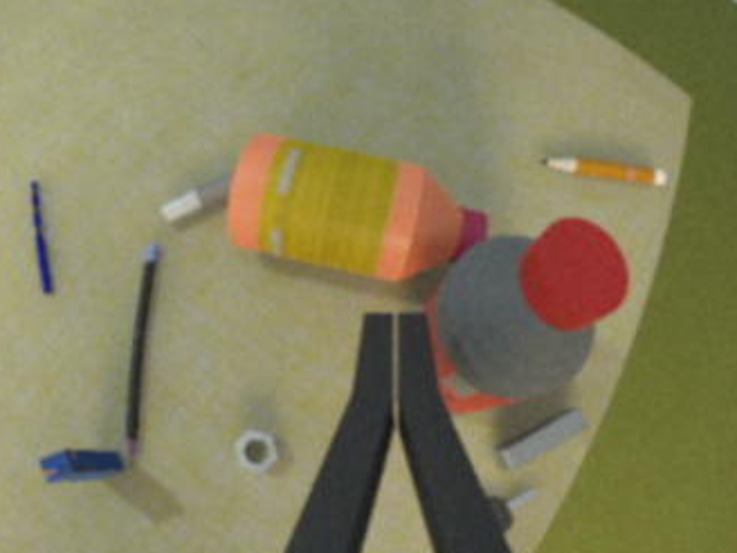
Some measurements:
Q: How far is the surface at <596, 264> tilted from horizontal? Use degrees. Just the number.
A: 0
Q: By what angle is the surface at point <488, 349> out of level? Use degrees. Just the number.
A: 57
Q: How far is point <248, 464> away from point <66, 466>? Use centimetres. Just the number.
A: 8.6
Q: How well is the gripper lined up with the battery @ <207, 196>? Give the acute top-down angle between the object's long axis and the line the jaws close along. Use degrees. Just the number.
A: 32
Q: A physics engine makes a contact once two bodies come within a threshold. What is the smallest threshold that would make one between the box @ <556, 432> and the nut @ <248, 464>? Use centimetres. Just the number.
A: 10.8
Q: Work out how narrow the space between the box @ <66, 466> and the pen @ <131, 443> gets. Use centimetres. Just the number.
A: 0.5
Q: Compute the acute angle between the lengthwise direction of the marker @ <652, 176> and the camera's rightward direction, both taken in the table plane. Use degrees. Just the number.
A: 2
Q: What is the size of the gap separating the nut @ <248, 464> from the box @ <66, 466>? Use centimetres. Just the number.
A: 6.6
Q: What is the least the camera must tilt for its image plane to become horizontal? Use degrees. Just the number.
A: 22
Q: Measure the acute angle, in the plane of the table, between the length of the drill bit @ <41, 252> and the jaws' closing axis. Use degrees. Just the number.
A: 60
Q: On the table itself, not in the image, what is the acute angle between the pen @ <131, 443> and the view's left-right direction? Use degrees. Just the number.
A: 89
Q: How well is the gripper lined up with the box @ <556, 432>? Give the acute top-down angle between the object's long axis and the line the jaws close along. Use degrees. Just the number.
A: 22
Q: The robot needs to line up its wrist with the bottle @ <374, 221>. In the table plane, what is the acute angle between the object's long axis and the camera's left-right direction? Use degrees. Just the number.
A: 11
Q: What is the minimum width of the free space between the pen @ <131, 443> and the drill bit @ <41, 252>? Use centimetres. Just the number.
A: 6.4
